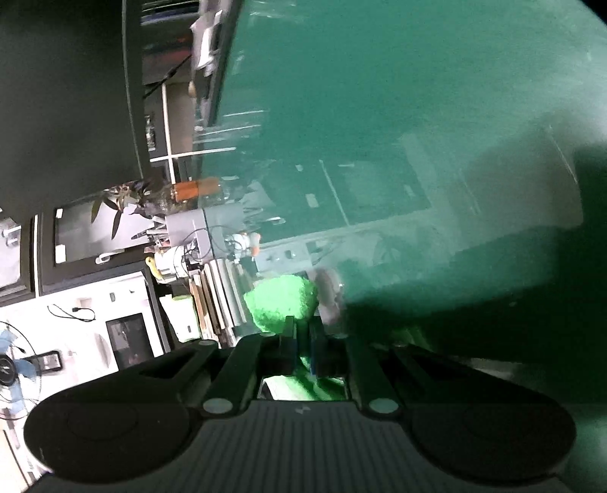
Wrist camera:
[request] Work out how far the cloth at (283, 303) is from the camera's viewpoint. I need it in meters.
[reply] The cloth at (283, 303) sits about 0.144 m away.
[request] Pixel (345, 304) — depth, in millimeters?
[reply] Maybe 161 mm.
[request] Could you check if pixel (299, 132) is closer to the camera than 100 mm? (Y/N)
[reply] N
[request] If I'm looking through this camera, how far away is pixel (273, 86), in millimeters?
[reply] The depth is 180 mm.
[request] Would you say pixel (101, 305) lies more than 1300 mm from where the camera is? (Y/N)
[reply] N
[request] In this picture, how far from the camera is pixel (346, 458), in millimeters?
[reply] The depth is 41 mm.
